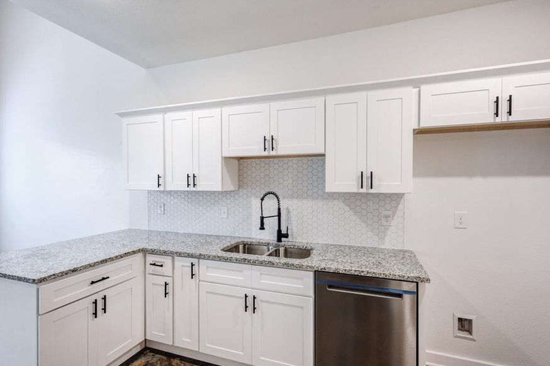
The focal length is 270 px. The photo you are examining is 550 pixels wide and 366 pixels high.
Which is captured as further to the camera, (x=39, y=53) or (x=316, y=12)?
(x=39, y=53)

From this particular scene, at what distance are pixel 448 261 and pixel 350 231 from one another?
0.78 m

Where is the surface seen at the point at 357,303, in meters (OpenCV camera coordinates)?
(0.52, 0.77, 1.72)

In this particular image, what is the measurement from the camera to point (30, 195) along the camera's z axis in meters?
3.86

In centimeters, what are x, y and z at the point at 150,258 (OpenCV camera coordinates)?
(-107, 64, 234)

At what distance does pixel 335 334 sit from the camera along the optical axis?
5.79 feet

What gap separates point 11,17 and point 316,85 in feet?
15.5

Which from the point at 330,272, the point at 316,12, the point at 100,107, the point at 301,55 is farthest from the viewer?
the point at 100,107

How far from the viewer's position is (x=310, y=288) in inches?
72.4

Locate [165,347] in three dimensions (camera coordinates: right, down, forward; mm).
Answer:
(-939, 1417, 2345)

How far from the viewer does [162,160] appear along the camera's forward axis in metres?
2.65

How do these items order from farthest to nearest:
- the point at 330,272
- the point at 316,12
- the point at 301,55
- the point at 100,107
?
the point at 100,107
the point at 301,55
the point at 316,12
the point at 330,272

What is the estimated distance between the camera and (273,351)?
1.94 m

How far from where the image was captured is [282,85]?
8.52 ft

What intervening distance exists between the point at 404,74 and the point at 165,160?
7.43 feet

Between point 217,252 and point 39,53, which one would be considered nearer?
point 217,252

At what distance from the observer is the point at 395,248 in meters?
2.21

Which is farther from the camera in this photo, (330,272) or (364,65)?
(364,65)

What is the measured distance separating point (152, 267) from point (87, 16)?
206cm

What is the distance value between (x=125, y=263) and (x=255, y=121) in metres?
1.56

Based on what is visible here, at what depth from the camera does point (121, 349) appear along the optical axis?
2138 millimetres

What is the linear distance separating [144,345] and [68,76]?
342cm

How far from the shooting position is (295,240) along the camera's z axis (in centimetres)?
249
